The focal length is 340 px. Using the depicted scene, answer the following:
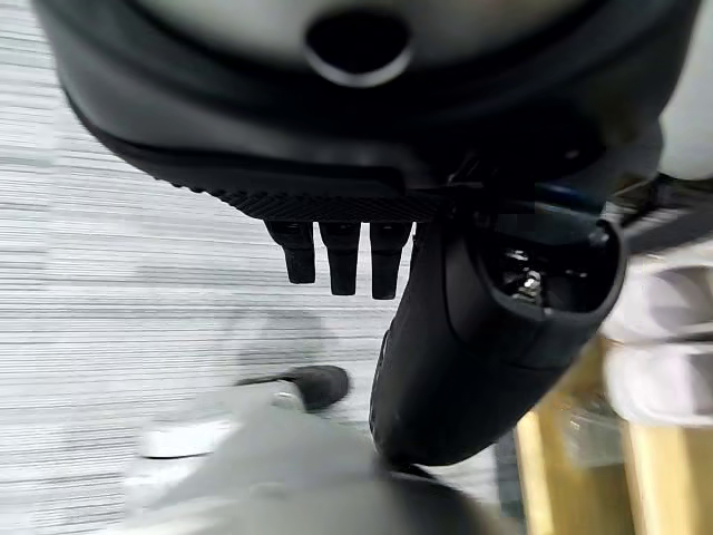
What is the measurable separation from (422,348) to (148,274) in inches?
21.22

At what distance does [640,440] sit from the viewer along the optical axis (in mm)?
347

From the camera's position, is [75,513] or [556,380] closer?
[556,380]

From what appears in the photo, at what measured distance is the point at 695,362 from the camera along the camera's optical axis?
1.030 ft

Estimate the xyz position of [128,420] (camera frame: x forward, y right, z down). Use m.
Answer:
(0.459, -0.333, 0.190)

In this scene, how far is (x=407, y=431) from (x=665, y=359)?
14.10 inches

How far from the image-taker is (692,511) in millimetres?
324

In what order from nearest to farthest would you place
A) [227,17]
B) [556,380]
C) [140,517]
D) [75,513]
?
1. [227,17]
2. [556,380]
3. [140,517]
4. [75,513]

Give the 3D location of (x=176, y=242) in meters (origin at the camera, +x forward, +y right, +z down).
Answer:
(0.502, -0.292, -0.056)

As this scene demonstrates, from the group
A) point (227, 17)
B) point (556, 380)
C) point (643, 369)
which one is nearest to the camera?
point (227, 17)

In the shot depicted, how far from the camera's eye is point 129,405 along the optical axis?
0.462 m

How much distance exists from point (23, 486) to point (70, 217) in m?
0.353

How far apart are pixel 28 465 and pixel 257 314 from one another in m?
0.335

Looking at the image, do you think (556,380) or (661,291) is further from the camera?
(661,291)

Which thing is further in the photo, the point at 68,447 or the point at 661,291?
the point at 68,447

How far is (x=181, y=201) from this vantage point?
1.673 ft

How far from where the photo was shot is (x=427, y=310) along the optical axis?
0.200 ft

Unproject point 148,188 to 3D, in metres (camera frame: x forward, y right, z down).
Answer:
(0.500, -0.332, -0.135)

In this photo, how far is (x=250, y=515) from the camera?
0.262 feet

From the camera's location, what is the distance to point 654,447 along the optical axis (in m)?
0.337

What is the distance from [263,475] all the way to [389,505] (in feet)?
0.141

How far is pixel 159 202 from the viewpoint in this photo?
502mm
